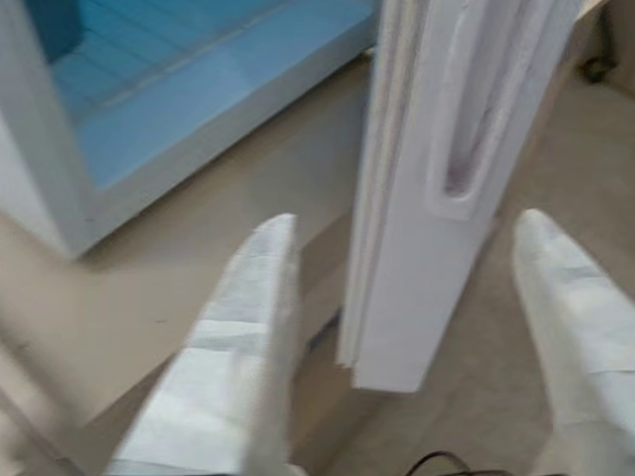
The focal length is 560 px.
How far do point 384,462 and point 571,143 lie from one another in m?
1.30

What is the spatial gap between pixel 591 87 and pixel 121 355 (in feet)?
7.19

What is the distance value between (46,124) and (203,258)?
0.14 metres

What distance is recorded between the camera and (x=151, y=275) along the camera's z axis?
0.41 meters

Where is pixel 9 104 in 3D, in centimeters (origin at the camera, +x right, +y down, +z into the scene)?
(-15.4, -6.7, 29.7)

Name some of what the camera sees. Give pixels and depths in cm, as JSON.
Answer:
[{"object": "mini fridge", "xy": [23, 139], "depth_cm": 31.3}]

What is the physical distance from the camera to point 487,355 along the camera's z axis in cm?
140.5

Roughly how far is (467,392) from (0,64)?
1260 mm

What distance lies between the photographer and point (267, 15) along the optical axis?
1.763ft

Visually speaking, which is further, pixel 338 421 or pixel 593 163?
pixel 593 163

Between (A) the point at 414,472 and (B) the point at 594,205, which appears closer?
(A) the point at 414,472

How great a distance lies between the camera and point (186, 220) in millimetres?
444

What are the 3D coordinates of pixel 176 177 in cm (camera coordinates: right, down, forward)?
(-10.6, -4.5, 43.5)

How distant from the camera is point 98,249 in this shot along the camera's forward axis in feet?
1.39

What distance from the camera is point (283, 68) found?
489mm

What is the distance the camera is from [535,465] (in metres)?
1.23

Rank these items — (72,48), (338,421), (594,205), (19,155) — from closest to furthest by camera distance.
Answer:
(19,155), (72,48), (338,421), (594,205)

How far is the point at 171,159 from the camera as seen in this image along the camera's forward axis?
42.6 cm
